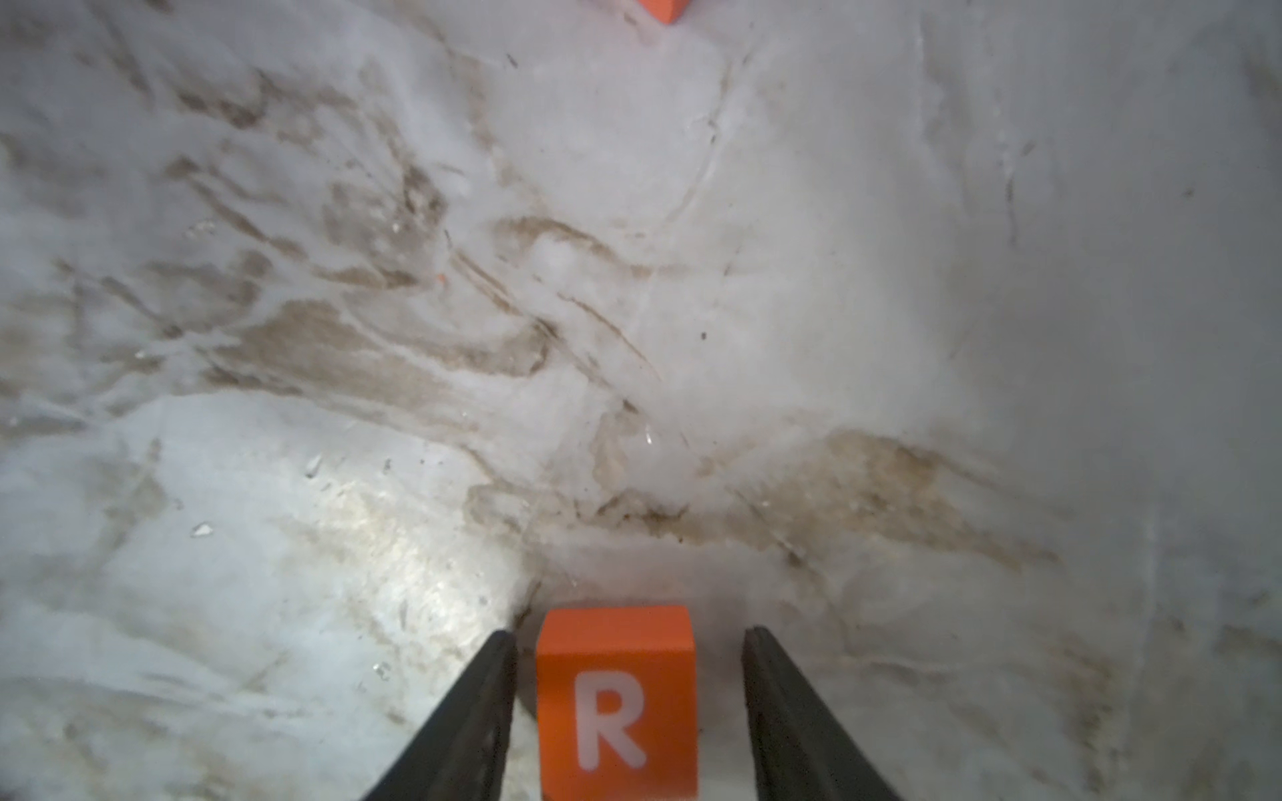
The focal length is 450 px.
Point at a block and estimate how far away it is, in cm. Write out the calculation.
Location: (611, 657)
Opposite edges: (537, 706), (695, 701)
Size in pixels = sqrt((695 - 537)^2 + (706 - 701)^2) = 158 px
Actual size: about 2.9 cm
Distance from the camera = focal length * actual size / size in pixels = 450 * 2.9 / 158 = 8.3 cm
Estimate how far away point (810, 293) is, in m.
0.094
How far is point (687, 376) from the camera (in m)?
0.096
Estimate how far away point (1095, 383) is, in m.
0.095
